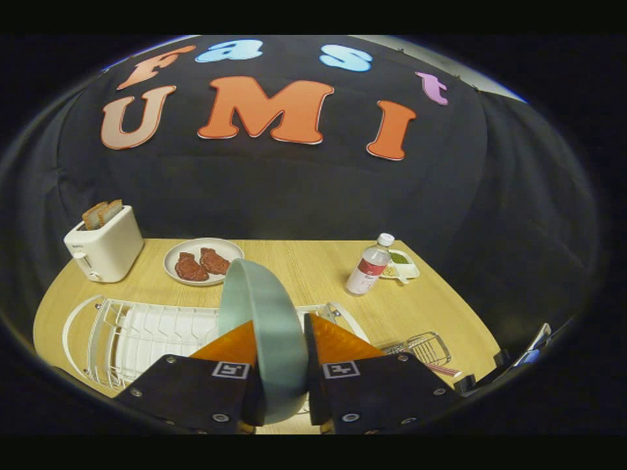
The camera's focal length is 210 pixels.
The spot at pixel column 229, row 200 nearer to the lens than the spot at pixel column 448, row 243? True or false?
True
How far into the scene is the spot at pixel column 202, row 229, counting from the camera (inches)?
About 23.5 inches.
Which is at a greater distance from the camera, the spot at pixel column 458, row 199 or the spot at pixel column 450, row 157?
Probably the spot at pixel column 458, row 199.
